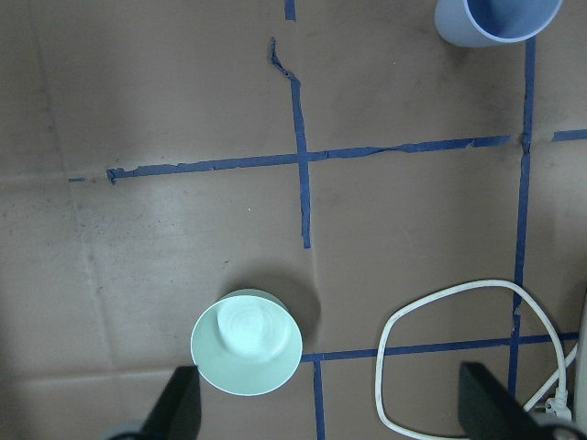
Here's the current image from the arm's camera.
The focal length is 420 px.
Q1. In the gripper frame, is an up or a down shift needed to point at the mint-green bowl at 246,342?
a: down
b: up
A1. a: down

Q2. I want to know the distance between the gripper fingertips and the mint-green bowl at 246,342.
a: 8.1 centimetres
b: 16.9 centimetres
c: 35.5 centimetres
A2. c: 35.5 centimetres

